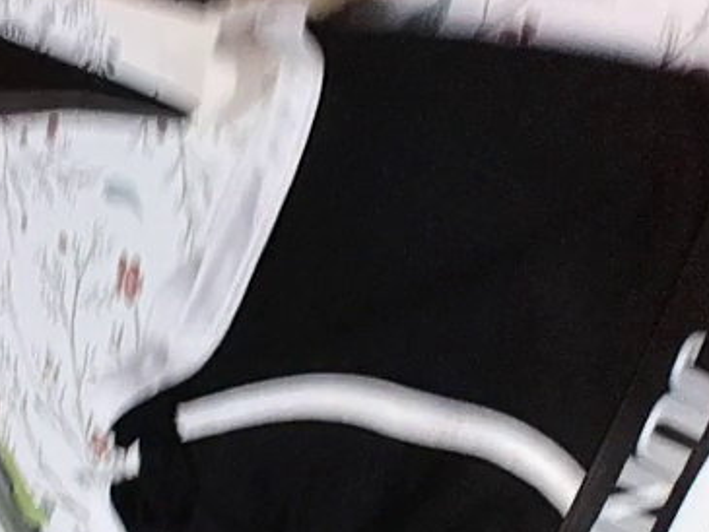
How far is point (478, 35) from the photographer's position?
0.670 feet

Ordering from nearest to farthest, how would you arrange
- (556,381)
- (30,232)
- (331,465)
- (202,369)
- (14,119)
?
(14,119) → (556,381) → (331,465) → (202,369) → (30,232)

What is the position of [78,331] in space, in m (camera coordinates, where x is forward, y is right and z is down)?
(0.285, -0.126, 0.030)

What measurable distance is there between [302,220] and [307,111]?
1.57 inches

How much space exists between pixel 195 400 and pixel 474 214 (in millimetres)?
128

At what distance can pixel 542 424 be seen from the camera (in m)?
0.19

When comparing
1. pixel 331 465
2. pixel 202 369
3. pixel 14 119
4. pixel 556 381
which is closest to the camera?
pixel 14 119

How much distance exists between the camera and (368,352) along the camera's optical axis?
21.4 cm

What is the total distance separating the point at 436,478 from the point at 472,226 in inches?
3.10

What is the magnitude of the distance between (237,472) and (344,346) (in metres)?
0.07

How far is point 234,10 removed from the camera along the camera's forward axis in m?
0.22

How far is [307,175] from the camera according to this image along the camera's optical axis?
23.1 cm

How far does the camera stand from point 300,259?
0.23 m

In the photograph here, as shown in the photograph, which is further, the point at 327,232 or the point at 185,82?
the point at 185,82

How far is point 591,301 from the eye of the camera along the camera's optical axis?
18.2 cm

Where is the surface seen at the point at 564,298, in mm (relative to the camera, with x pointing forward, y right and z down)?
(186, 61, 9)

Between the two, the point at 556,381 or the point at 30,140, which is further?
the point at 30,140

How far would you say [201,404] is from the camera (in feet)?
0.81

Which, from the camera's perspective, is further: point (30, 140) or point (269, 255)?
point (30, 140)

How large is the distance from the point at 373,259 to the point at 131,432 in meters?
0.13

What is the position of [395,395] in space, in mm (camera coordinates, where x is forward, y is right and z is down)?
(207, 13, 41)

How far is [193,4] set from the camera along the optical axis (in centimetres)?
18.2

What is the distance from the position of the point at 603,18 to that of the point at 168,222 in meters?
0.18
